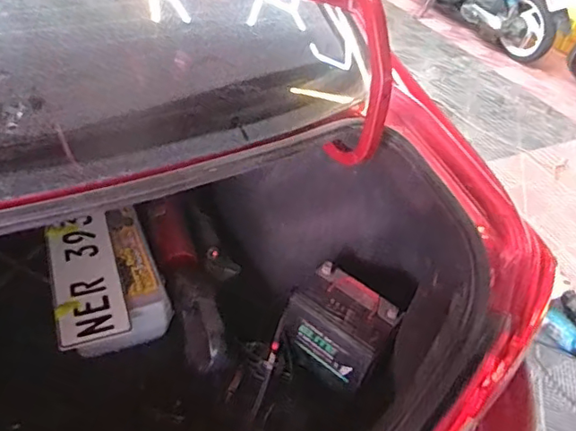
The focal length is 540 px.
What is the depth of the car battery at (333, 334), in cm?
109.0
